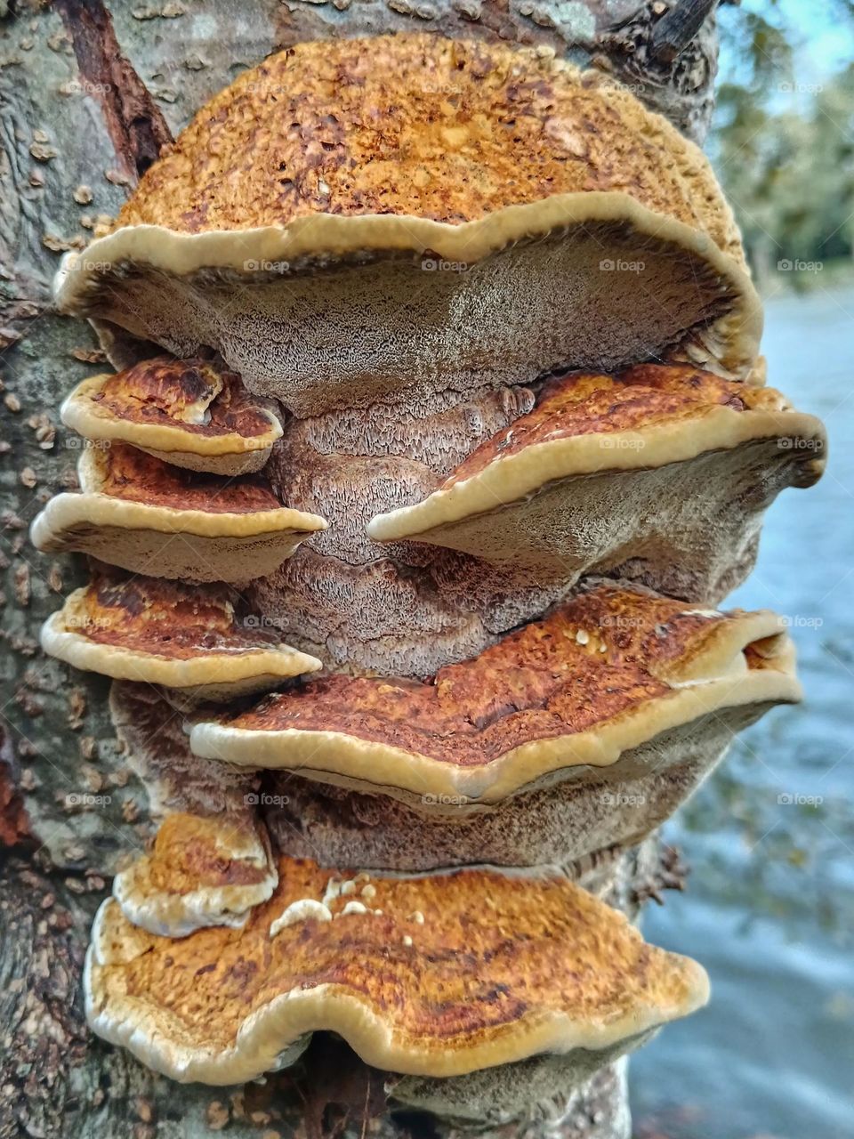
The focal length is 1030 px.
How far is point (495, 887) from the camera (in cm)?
30.8
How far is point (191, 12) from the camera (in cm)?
27.5
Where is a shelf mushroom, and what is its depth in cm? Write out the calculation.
Position in the image: (414, 456)
Opposite edges: (390, 1086), (455, 43)
Apparent size = √((455 - 390)² + (1086 - 43)²) = 1045 px
True size ≈ 27.4 cm
Depth = focal length · true size / apparent size = 1030 · 27.4 / 1045 = 27.0 cm
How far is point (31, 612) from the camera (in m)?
0.299
